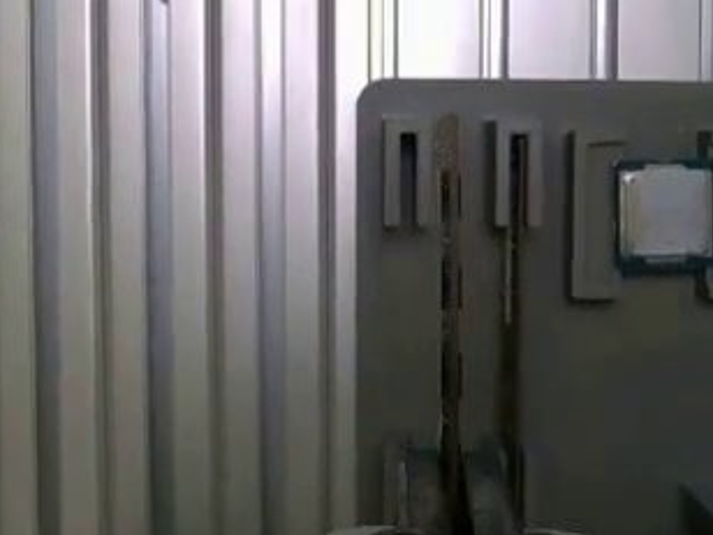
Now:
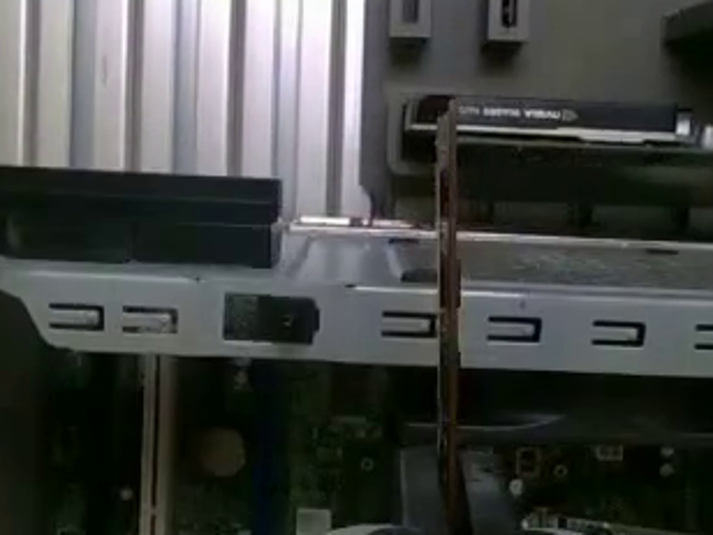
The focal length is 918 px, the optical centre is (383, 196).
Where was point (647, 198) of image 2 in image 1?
out of view
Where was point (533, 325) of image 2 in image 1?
out of view
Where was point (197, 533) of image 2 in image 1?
out of view
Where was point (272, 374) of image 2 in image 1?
out of view
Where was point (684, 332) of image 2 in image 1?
out of view
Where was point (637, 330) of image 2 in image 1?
out of view
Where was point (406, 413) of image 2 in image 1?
out of view
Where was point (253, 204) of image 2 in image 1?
out of view
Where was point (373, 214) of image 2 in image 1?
out of view
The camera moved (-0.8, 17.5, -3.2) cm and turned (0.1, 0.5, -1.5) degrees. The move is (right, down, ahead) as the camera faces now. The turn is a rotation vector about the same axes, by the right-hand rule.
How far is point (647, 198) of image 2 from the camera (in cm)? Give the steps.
Same point in image 1: out of view, so can't triangulate
Depth ≈ 35.8 cm
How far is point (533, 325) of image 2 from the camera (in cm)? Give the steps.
Same point in image 1: out of view, so can't triangulate
Depth ≈ 19.1 cm
